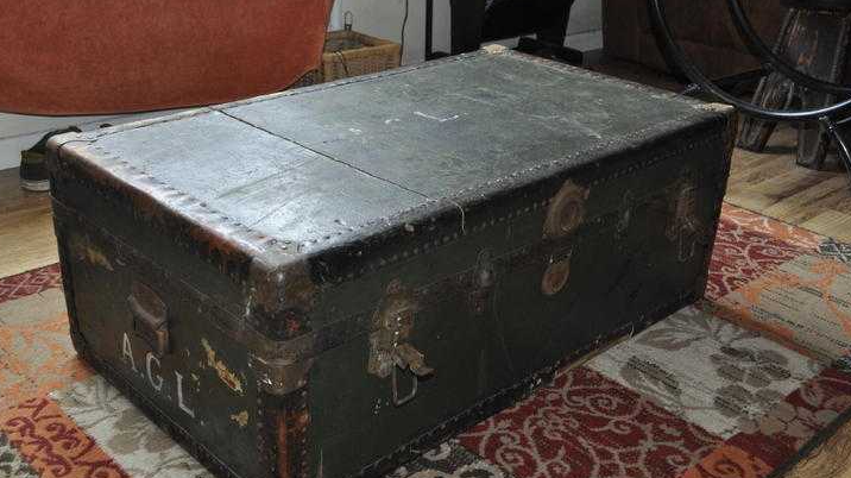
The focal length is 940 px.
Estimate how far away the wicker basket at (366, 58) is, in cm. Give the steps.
Edge pixels: (322, 59), (401, 47)
Real span ≈ 23.3 cm
Span in pixels = √((401 - 322)² + (59 - 47)²) = 80 px
Distance from the camera = focal length × real span / span in pixels = 940 × 23.3 / 80 = 273.8 cm
